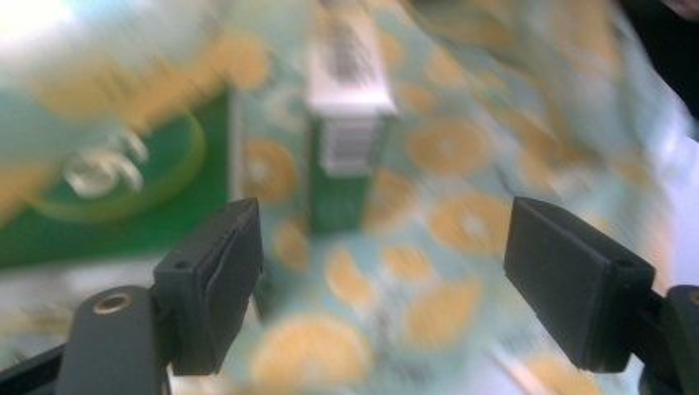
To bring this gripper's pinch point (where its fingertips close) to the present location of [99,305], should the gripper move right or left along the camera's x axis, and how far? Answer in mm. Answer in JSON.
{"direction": "left", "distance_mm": 54}

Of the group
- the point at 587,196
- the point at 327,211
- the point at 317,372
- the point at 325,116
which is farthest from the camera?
the point at 587,196

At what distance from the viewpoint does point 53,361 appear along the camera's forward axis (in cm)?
6.2

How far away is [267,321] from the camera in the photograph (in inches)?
6.23

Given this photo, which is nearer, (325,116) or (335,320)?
(325,116)

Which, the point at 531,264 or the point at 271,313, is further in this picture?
the point at 271,313

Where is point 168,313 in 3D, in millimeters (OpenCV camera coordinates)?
(-33, 21, 65)

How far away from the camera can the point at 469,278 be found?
0.609 feet

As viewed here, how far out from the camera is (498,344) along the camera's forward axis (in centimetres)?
17.0

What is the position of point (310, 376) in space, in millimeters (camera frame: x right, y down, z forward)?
(-16, 75, 149)

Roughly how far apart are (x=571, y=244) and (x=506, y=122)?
196 mm

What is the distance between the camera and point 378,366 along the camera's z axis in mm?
156

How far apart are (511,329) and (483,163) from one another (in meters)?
0.102

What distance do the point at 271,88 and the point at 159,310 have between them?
0.680ft

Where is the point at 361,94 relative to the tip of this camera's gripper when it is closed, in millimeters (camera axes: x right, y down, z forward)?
(-5, -43, 9)

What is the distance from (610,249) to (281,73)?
0.235 m

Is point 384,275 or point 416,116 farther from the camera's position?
point 416,116

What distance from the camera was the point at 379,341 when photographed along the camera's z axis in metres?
0.162

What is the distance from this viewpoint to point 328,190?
0.157 metres

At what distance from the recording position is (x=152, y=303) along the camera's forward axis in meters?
0.063

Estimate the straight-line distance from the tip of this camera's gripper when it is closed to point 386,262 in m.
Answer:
0.075

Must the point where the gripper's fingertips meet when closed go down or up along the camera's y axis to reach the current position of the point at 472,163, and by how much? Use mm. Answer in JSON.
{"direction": "up", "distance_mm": 29}

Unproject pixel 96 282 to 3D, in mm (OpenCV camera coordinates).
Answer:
(-110, 37, 154)

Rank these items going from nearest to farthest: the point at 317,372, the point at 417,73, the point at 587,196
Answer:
the point at 317,372, the point at 587,196, the point at 417,73

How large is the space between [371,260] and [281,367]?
0.065 metres

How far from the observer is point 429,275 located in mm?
184

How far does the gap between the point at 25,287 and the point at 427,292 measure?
18.0 centimetres
